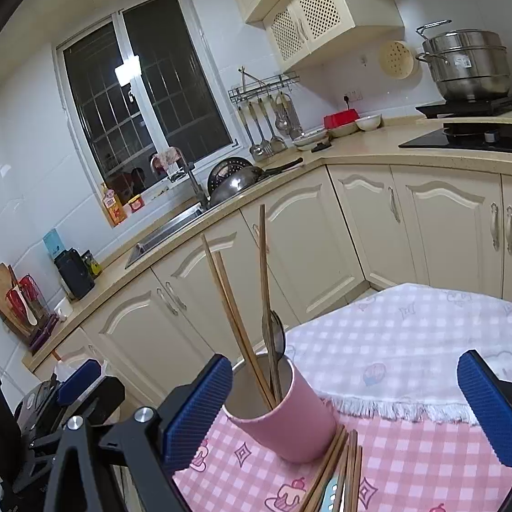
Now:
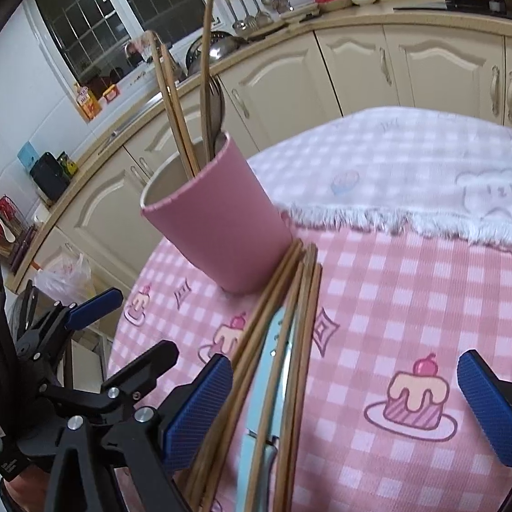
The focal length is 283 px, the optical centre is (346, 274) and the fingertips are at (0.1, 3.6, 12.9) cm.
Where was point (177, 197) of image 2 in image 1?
[263, 418]
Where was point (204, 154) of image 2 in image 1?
[269, 368]
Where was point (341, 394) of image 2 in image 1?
out of view
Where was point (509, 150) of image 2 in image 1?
[505, 329]
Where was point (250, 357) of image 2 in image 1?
[313, 510]
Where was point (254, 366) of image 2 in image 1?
out of view
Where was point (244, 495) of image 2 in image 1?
out of view
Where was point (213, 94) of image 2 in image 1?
[274, 326]
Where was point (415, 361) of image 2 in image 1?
[430, 509]
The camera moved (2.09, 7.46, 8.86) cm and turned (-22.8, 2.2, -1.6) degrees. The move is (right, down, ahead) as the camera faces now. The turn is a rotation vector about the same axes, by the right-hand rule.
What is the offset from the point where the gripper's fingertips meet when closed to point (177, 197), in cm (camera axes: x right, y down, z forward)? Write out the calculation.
Match in image 1: (263, 418)
Lens distortion: too large to triangulate
Depth by eye ≈ 13.9 cm
Right of the camera ≈ -9.8 cm
Down from the camera ≈ -4.5 cm
Offset = (right, down, depth) - fingertips = (-9.8, -4.5, 13.9) - (0.1, 3.6, 12.9) = (-9.9, -8.1, 1.0) cm
Would closing now pinch that exact spot? no
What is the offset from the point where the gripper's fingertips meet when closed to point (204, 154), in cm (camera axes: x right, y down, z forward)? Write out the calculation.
Match in image 1: (269, 368)
Lens distortion: too large to triangulate
Depth by eye ≈ 18.3 cm
Right of the camera ≈ -10.9 cm
Down from the camera ≈ -9.2 cm
Offset = (right, down, depth) - fingertips = (-10.9, -9.2, 18.3) - (0.1, 3.6, 12.9) = (-11.0, -12.8, 5.4) cm
Would closing now pinch that exact spot? no
